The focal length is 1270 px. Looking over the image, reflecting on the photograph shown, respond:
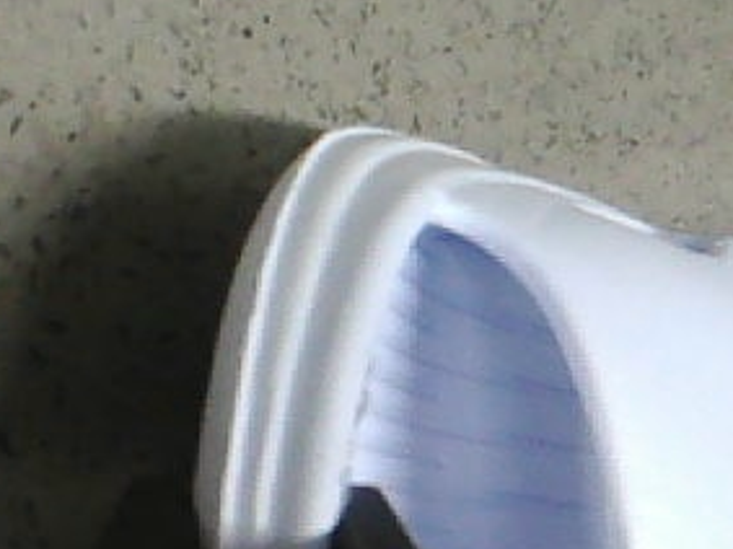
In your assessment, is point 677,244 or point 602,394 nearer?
point 602,394

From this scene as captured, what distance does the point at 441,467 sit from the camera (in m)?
0.15

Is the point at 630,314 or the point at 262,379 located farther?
the point at 630,314

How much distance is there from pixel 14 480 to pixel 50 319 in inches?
0.76

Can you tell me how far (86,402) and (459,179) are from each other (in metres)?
0.05

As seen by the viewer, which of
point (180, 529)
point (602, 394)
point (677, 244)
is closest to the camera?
point (180, 529)

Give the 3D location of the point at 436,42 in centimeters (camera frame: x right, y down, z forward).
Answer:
(1.2, -4.1, 22.4)

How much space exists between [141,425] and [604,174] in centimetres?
13.7

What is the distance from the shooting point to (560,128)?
0.25 metres

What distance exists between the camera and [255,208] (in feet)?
0.59

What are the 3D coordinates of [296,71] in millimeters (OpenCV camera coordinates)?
(-11, -31, 193)

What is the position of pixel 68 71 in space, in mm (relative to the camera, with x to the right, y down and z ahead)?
(-38, -26, 158)

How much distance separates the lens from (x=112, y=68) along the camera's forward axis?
164 millimetres

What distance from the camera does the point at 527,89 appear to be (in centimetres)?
24.6

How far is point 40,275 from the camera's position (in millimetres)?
150

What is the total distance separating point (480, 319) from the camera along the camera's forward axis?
5.91 inches

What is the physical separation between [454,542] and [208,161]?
0.204 ft

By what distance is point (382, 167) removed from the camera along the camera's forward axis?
0.484 ft

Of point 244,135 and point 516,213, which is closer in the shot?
point 516,213

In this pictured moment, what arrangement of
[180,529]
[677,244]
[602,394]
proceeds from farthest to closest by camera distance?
[677,244] → [602,394] → [180,529]

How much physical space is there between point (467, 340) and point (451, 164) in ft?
0.07

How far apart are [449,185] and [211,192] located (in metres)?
0.04

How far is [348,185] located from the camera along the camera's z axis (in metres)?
0.14
